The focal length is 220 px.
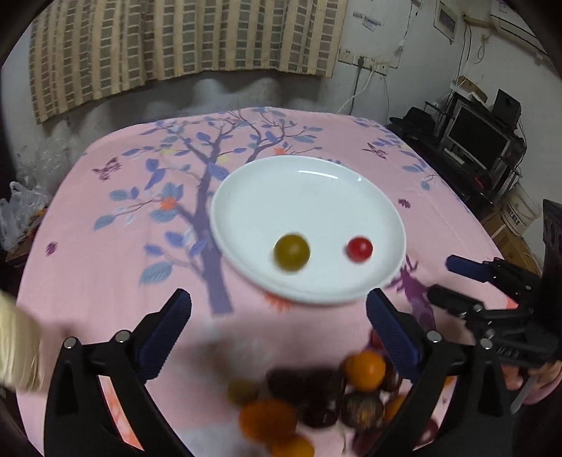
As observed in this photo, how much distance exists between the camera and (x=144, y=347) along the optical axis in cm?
6.1

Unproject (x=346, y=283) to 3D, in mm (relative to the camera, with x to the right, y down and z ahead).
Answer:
(77, 59, 230)

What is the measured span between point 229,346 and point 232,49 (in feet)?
2.989

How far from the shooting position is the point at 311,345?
0.186m

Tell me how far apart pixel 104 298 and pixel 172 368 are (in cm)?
11.4

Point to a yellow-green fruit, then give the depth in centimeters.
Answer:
[292,252], 21.5 centimeters

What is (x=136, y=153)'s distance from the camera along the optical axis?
0.351 metres

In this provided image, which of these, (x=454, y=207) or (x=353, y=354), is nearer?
(x=353, y=354)

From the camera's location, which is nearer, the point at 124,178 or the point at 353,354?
the point at 353,354

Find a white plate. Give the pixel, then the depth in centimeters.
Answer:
[316, 197], 32.4 centimeters

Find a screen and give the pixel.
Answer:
(478, 137)

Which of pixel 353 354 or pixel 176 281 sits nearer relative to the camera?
pixel 353 354

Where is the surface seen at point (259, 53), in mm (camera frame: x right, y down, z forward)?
(-80, -739, 672)

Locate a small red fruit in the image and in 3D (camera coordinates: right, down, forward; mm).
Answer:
[359,249], at (94, 20, 238)

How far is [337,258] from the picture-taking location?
25.3 centimetres

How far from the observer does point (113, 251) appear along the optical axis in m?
0.216

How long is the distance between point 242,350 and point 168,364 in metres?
0.074

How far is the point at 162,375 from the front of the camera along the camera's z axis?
0.477 feet

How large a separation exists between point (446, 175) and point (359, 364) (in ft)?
3.597

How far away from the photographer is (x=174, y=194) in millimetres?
292

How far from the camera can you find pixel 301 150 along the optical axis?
415mm

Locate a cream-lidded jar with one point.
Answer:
(18, 345)
